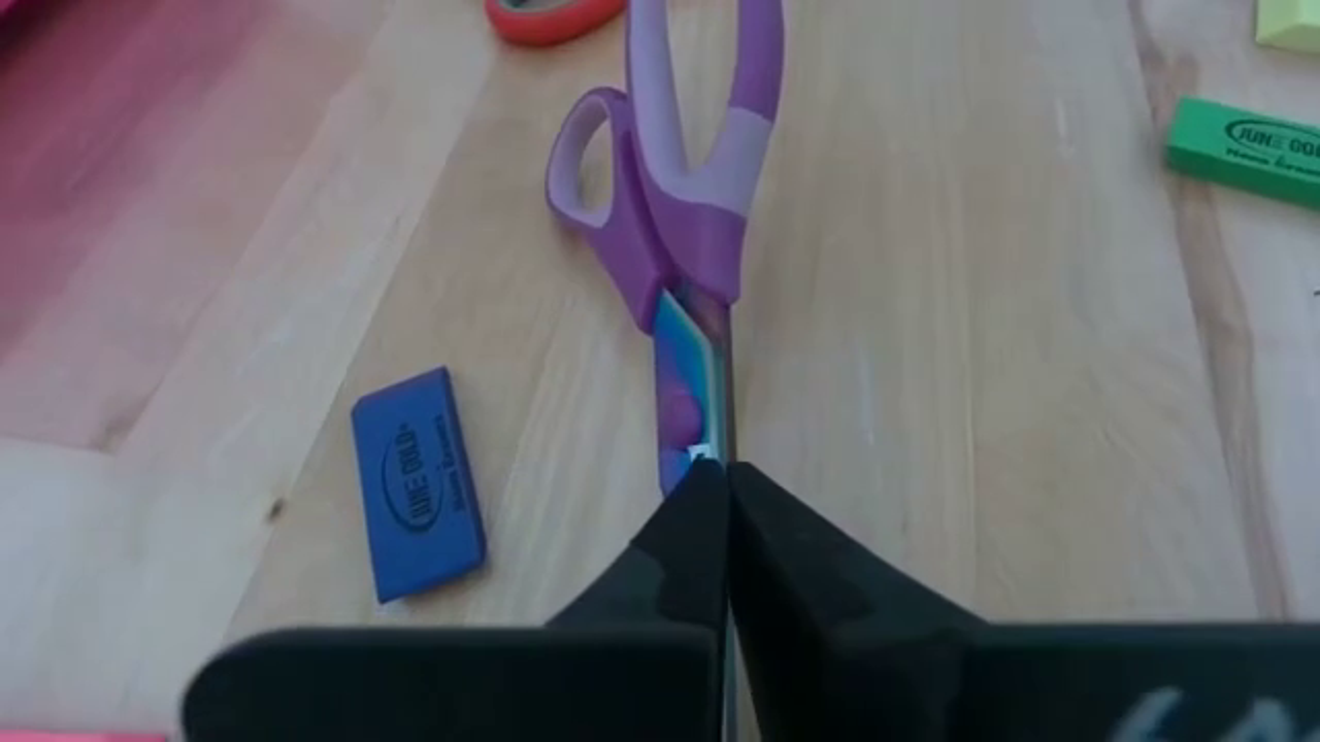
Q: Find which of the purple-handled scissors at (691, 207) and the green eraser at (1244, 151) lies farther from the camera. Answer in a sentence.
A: Between the purple-handled scissors at (691, 207) and the green eraser at (1244, 151), the greater distance from the camera belongs to the green eraser.
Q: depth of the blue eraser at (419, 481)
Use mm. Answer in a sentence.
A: The blue eraser at (419, 481) appears at a camera distance of 134 mm.
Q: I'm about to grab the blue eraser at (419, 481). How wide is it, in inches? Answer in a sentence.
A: The span of the blue eraser at (419, 481) from edge to edge is 0.9 in.
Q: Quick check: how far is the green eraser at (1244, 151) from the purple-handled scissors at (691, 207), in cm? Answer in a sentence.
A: A string stretched from the green eraser at (1244, 151) to the purple-handled scissors at (691, 207) would measure 13.7 cm.
